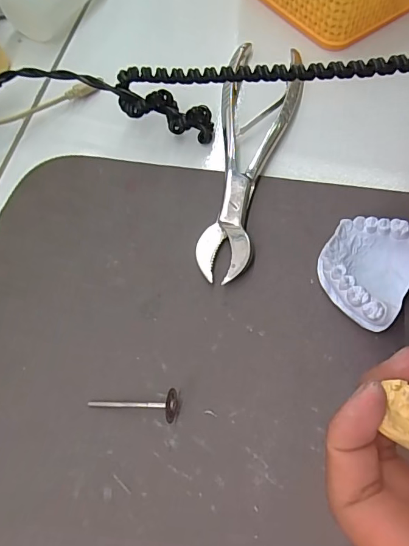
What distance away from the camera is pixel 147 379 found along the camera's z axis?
0.23 m

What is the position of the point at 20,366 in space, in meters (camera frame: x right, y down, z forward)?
(-0.092, 0.047, 0.235)

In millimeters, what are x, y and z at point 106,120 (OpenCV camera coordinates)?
(-67, -108, 305)

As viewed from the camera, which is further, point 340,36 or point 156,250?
point 340,36

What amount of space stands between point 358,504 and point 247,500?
7.7cm

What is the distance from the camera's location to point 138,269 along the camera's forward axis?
0.831ft

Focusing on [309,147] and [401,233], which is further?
[309,147]

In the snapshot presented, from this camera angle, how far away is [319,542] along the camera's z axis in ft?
0.61

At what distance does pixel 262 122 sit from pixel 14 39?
21.4 cm

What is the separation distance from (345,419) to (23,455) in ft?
0.51

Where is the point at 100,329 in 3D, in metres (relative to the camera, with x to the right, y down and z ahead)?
(-0.054, 0.029, 0.240)

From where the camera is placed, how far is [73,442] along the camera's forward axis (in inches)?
8.56

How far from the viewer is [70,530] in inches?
7.84

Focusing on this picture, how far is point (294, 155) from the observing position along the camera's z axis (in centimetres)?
27.9

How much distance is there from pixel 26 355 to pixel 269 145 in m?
0.19

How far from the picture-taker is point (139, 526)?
0.645ft

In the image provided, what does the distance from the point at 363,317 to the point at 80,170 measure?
0.650ft

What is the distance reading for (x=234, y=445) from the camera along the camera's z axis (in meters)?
0.21

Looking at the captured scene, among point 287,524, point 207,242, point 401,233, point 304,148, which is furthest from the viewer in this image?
point 304,148

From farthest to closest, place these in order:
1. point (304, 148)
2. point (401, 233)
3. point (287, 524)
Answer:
point (304, 148) > point (401, 233) > point (287, 524)

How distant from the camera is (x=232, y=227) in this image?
0.25 meters

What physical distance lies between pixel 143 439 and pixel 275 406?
6.6 cm

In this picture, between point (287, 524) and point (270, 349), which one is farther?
point (270, 349)
